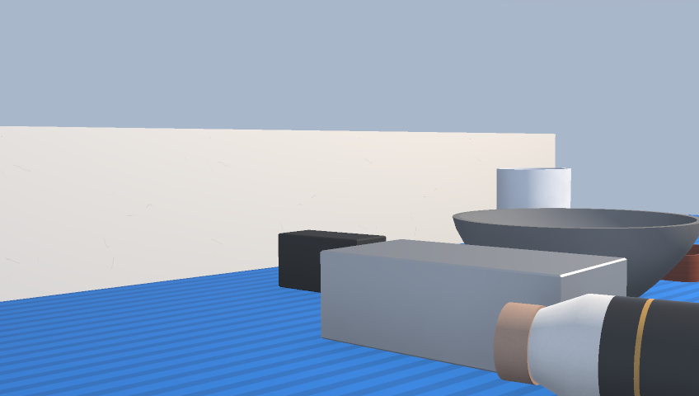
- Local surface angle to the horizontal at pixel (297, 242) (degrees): 90
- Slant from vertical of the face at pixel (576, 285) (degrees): 0
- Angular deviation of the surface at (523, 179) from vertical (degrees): 0
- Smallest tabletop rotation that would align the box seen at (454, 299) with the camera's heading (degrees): 50
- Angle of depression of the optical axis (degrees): 3
